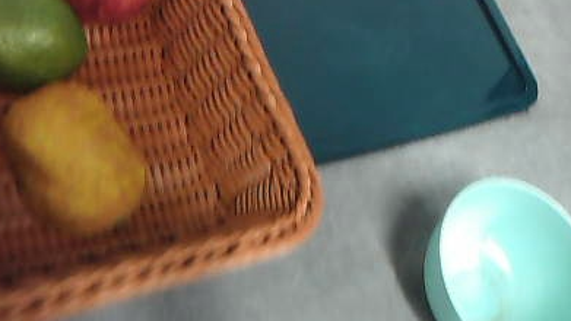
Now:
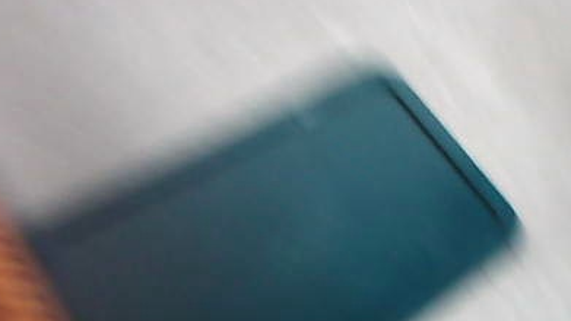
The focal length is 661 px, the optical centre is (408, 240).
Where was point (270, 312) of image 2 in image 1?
[357, 80]
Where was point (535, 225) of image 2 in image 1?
[544, 97]
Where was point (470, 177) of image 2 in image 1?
[507, 47]
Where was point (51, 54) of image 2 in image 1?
out of view
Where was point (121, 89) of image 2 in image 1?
out of view
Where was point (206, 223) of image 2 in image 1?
[318, 4]
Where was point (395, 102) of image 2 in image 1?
out of view
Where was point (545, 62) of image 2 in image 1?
out of view
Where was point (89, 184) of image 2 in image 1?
out of view
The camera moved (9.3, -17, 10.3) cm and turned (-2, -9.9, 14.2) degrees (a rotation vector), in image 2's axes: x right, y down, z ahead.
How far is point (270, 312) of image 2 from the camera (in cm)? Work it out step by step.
In image 1: (357, 80)
Lens distortion: small
Corrected for the turn = (357, 80) rotated by (2, 9.9, -14.2) degrees = (430, 60)
Parallax in y = 60 - 312 = -252 px
Pixels from centre = 60 - 240 = -180 px
Depth = (focal length * move down - pixels from centre * move ahead) / parallax = (661 * (-17) - (-180) * 10.3) / (-252) = (-11237 - (-1854)) / (-252) = -9383 / (-252) = 37.2 cm
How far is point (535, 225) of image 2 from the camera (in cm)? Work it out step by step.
In image 1: (544, 97)
Lens distortion: small
Corrected for the turn = (544, 97) rotated by (2, 9.9, -14.2) degrees = (624, 20)
Parallax in y = 20 - 225 = -205 px
Pixels from centre = 20 - 240 = -220 px
Depth = (focal length * move down - pixels from centre * move ahead) / parallax = (661 * (-17) - (-220) * 10.3) / (-205) = (-11237 - (-2266)) / (-205) = -8971 / (-205) = 43.8 cm
